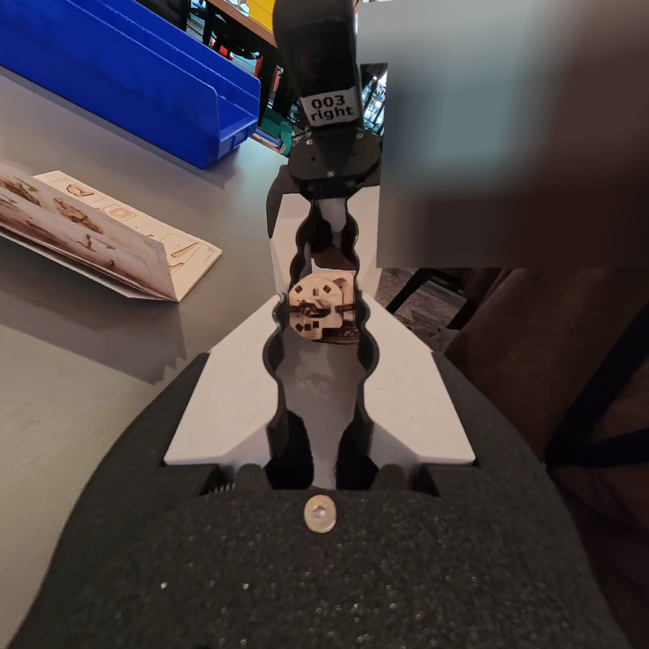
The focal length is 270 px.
Prompt: Given the open instruction booklet at <88, 228> and the spot at <196, 186>, return the one farther from the camera. Reply in plain English.
Response: The spot at <196, 186> sits farther back.

Prompt: How far away does the grey table at <88, 368> sit from the point where this was shot? Reply in plain English.
Response: The depth is 173 mm.

Prompt: Compute the depth of the blue bin at <140, 70> in camera coordinates. Reply in plain English.
Response: 315 mm from the camera.

Prompt: please estimate depth for the spot at <638, 432>
Reply in plain English.
Response: It's roughly 170 mm from the lens.

